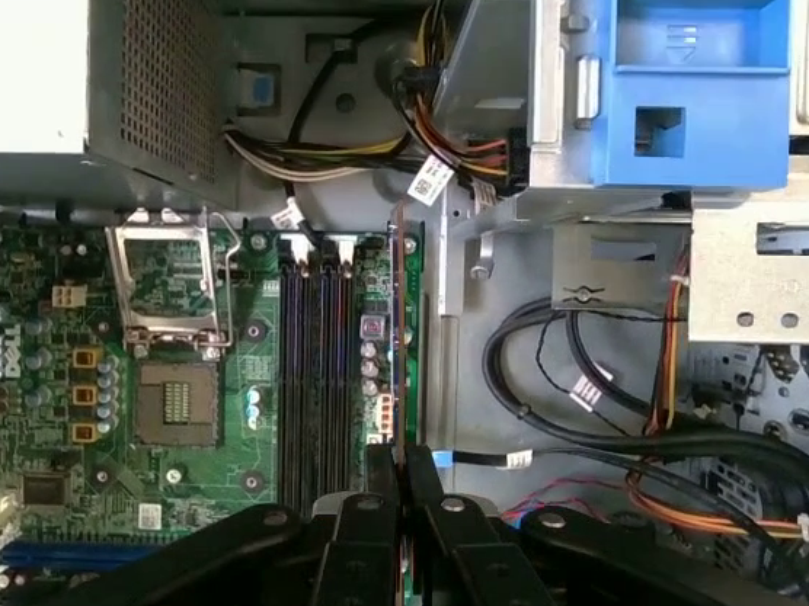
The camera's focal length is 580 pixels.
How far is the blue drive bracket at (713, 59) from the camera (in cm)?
12.3
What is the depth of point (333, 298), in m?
0.274
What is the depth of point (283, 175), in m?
0.273
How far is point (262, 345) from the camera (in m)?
0.282
